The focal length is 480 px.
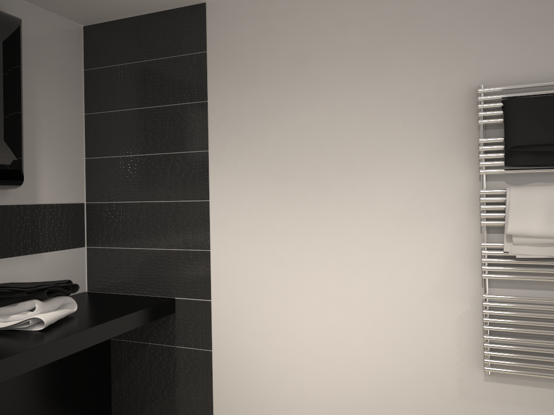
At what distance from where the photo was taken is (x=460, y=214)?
2.20 meters

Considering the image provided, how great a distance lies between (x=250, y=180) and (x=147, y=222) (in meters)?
0.72

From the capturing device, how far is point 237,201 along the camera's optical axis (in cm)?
263

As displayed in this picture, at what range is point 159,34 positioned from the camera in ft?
9.24

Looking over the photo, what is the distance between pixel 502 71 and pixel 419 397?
155 centimetres

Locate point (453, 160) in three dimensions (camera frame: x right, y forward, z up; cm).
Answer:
(81, 221, 14)

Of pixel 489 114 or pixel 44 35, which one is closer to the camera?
pixel 489 114

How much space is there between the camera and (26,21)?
2.65 m

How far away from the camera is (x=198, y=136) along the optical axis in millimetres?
2716

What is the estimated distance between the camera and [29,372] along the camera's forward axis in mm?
2404

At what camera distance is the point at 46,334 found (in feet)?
6.77

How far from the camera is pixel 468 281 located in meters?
2.18

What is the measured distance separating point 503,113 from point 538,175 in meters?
0.31

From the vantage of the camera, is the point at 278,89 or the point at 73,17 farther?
the point at 73,17

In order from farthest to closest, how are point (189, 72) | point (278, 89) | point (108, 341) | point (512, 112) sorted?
point (108, 341) → point (189, 72) → point (278, 89) → point (512, 112)

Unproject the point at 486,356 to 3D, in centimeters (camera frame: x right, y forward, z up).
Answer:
(93, 213, -73)

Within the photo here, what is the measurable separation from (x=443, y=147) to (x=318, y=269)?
33.6 inches

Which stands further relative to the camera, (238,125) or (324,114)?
(238,125)

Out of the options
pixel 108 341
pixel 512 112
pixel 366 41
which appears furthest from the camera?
pixel 108 341

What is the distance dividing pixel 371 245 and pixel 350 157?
447 millimetres

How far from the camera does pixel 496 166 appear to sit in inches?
84.3

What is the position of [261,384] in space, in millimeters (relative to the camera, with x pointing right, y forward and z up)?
(-86, 2569, -1034)

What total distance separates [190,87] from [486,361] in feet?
6.73
